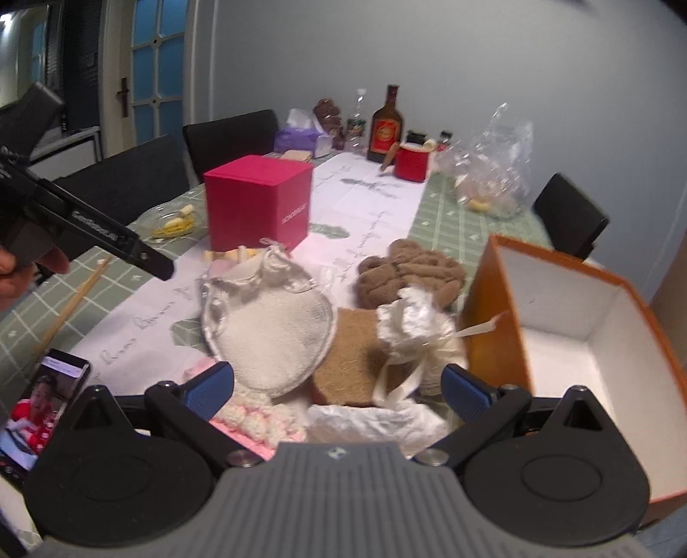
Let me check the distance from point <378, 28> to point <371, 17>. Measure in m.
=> roughly 0.051 metres
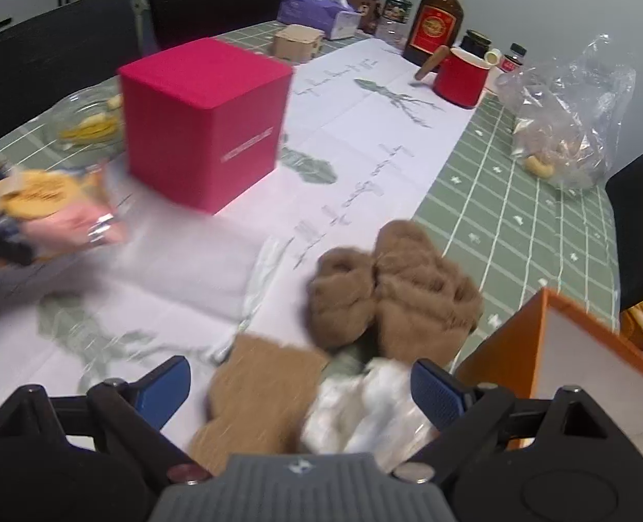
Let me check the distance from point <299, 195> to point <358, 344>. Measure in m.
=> roughly 0.167 metres
